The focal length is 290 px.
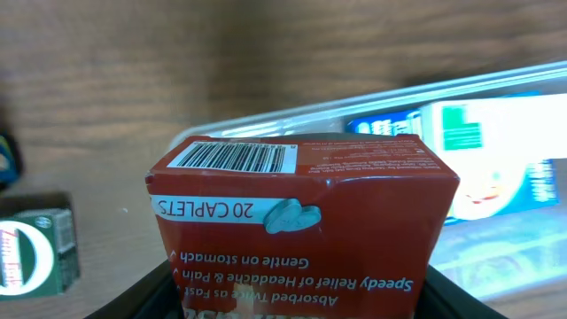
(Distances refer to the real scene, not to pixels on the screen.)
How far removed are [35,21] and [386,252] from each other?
0.989 feet

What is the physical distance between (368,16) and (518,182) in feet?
0.646

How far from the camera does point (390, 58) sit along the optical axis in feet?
0.858

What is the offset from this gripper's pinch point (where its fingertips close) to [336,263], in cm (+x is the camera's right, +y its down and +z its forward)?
(1.2, -1.0, -3.0)

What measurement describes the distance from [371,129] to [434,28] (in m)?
0.126

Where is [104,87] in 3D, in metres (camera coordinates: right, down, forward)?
(-0.148, -0.060, 0.234)

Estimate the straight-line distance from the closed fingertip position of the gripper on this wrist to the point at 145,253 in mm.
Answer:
198

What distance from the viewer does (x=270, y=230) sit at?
0.063m

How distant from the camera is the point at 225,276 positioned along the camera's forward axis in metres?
0.067

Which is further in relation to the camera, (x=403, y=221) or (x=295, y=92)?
(x=295, y=92)

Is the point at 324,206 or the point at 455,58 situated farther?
the point at 455,58

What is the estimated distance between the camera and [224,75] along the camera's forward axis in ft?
0.803

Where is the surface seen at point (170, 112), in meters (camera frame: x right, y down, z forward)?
(-0.097, -0.040, 0.241)

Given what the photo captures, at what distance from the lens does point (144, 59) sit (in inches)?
9.30

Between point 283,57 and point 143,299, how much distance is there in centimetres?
22.5

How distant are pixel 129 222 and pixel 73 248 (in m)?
0.047

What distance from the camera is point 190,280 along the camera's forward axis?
68 mm

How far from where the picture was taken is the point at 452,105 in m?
0.212

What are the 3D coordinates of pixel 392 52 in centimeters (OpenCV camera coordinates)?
(9.8, -9.8, 26.2)

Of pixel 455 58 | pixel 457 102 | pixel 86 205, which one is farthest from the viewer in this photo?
pixel 455 58

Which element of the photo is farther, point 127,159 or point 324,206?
point 127,159

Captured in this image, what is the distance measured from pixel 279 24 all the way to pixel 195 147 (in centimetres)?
21.1

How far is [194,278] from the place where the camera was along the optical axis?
0.223 ft

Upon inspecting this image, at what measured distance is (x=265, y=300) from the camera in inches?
2.73

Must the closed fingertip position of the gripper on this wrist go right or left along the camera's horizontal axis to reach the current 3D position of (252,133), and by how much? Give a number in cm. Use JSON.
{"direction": "left", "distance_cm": 2.8}

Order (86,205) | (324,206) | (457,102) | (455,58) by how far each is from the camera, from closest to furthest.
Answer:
(324,206), (457,102), (86,205), (455,58)

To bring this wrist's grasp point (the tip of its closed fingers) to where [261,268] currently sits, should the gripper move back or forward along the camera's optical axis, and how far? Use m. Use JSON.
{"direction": "back", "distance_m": 0.029}
